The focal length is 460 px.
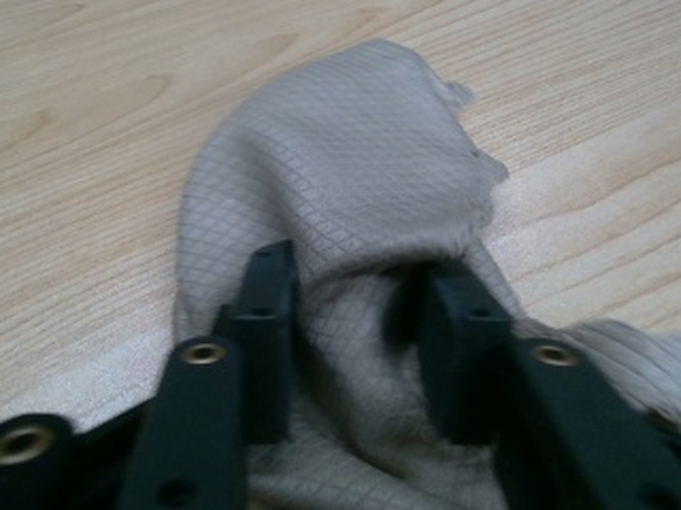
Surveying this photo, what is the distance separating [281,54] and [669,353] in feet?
0.483

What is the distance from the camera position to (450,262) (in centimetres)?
9.3

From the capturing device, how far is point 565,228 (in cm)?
13.2

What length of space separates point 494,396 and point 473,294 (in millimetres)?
17

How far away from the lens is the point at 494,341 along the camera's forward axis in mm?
74

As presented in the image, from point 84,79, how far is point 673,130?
7.83 inches

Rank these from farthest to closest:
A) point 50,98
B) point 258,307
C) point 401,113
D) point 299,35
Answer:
point 299,35, point 50,98, point 401,113, point 258,307

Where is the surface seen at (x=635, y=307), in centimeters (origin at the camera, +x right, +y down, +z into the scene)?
(7.3, 1.3, 12.0)

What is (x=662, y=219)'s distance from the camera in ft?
0.442

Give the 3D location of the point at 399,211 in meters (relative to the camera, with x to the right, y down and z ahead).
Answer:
(0.012, -0.009, 0.098)

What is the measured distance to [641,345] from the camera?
9.4 centimetres

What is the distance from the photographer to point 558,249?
128mm

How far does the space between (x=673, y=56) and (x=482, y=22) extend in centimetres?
6.7

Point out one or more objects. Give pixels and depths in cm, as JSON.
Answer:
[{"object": "cloth", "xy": [354, 149], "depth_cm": 10.7}]

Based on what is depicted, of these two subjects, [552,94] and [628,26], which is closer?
[552,94]

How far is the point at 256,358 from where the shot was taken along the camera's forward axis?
0.072 m

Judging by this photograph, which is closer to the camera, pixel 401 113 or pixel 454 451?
pixel 454 451

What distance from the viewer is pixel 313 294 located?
0.093 meters
